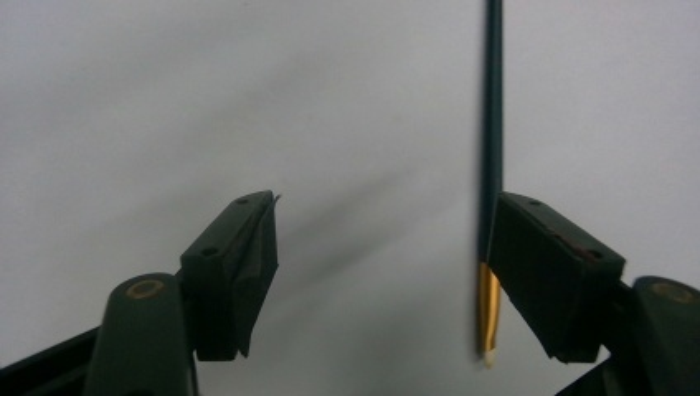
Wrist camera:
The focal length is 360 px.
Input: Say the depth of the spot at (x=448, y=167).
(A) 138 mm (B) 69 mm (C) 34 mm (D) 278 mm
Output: (A)
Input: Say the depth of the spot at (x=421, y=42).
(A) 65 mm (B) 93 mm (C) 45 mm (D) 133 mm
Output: (D)
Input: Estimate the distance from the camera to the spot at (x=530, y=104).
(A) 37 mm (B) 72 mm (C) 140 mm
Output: (C)
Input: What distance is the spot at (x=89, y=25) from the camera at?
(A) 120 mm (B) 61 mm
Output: (A)
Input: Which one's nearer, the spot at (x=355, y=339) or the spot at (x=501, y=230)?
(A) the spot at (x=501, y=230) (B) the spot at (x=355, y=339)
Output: (A)
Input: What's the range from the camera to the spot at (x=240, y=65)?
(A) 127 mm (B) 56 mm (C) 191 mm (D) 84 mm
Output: (A)
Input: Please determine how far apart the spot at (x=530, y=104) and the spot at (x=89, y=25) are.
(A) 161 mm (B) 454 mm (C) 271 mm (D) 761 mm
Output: (A)
